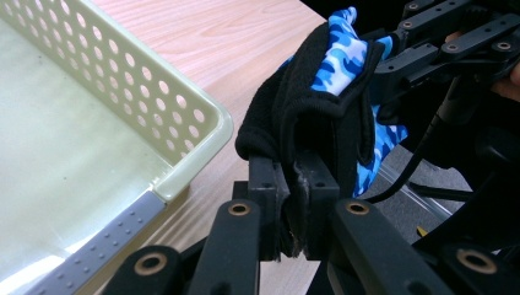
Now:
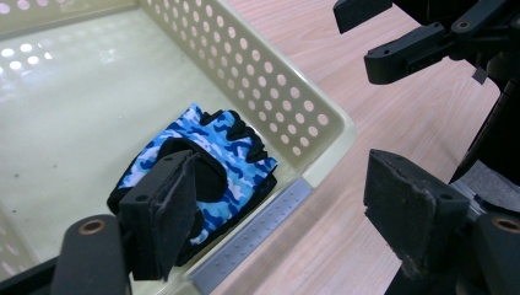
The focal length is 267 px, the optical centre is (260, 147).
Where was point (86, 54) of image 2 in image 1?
out of view
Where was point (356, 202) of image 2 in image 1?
hidden
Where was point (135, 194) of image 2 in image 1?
on the gripper
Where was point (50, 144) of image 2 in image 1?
out of view
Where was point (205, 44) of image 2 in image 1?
[60, 39]
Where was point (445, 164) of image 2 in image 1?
hidden
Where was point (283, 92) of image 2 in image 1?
[153, 89]
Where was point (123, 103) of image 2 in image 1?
out of view
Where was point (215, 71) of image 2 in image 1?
[81, 73]
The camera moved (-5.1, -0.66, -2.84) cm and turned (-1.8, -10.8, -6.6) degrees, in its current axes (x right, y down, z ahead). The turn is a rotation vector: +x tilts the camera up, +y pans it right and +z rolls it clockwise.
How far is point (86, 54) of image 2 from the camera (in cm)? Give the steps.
Same point in image 1: out of view, so can't triangulate
Depth by eye: about 25.4 cm
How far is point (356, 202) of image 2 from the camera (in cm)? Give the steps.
Same point in image 1: hidden, so can't triangulate
Depth by eye: about 25.8 cm
